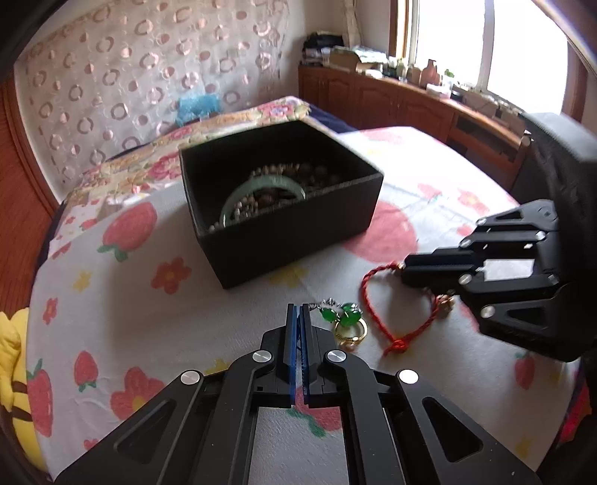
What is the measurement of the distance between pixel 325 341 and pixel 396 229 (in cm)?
13.8

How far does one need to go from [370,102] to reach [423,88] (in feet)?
1.322

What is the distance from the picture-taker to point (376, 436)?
0.041m

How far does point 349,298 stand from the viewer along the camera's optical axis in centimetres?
15.0

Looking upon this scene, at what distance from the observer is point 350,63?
3.930 ft

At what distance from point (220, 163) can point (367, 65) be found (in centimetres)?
169.3

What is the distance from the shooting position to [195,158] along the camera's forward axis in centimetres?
18.5

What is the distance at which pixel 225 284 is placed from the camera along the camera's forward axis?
0.149 m

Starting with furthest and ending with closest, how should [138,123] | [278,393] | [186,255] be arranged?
1. [138,123]
2. [186,255]
3. [278,393]

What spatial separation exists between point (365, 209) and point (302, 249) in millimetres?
56

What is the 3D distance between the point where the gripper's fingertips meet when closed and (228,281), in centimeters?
5.1

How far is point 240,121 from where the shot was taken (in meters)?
1.055

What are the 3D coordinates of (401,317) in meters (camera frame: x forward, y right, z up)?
(0.140, 0.070, -0.043)

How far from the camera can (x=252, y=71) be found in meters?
1.467

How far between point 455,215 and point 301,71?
219.3cm

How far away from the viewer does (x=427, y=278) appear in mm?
136

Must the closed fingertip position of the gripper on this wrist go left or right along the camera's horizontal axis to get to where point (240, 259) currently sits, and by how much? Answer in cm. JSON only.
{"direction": "left", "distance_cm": 3.4}

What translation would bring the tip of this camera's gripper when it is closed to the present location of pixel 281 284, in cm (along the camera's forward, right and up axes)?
(2.7, -1.1, 1.4)

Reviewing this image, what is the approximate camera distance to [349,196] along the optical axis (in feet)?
0.470

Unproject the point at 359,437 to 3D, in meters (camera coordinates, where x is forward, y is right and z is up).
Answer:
(0.042, 0.015, -0.045)

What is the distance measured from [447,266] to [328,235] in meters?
0.086

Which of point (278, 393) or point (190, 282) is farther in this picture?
point (190, 282)

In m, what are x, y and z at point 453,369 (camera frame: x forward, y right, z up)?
(0.113, 0.104, -0.078)

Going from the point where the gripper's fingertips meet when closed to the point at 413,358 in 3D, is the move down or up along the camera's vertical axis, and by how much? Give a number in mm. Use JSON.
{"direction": "down", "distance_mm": 32}

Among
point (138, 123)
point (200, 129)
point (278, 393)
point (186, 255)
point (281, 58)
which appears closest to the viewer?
point (278, 393)

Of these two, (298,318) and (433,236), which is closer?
(298,318)

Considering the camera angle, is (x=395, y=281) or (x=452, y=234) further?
(x=452, y=234)
